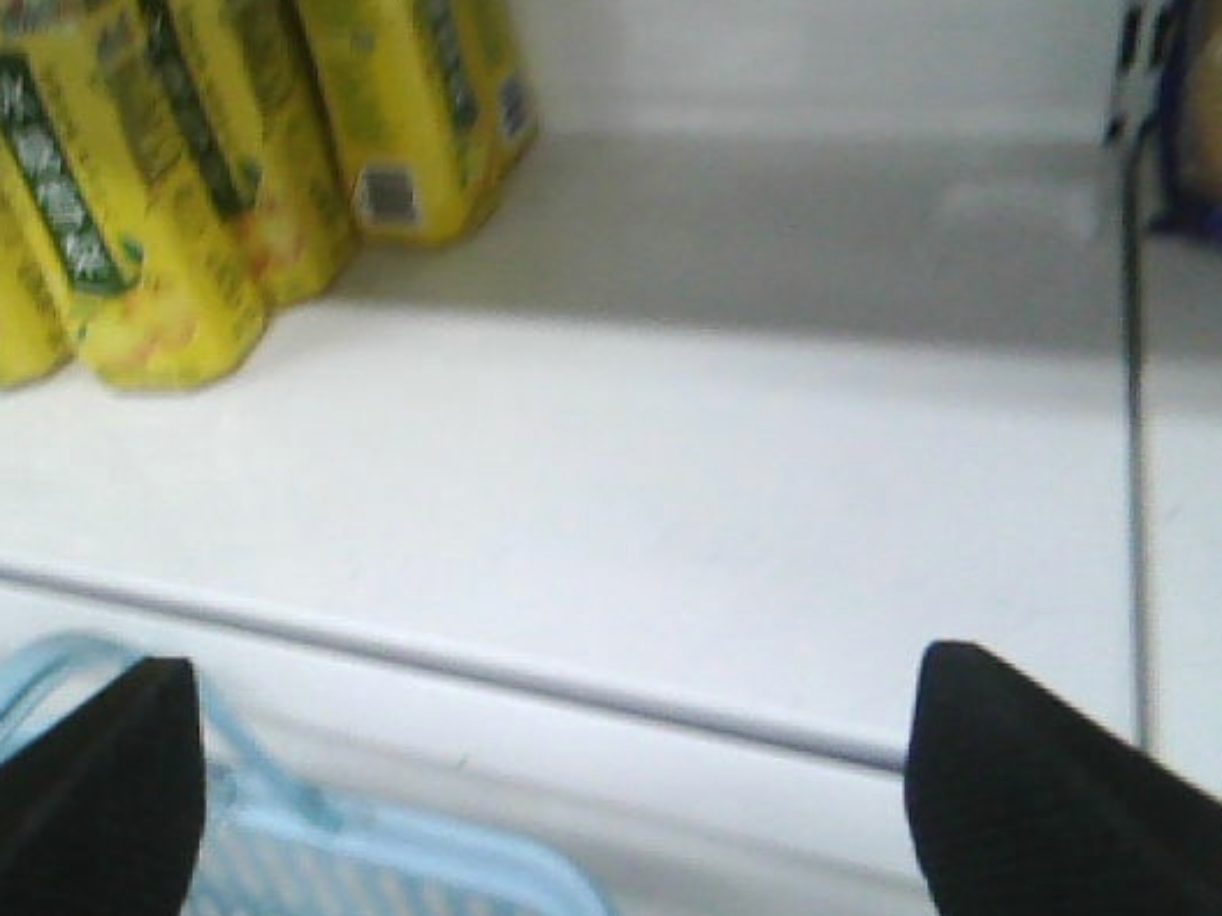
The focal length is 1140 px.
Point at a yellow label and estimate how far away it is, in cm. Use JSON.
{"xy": [28, 22], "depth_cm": 34.1}
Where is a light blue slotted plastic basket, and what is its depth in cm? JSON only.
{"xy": [476, 907], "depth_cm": 36.0}
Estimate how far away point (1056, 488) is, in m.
0.327
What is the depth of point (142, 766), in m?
0.104
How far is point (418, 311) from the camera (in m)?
0.453
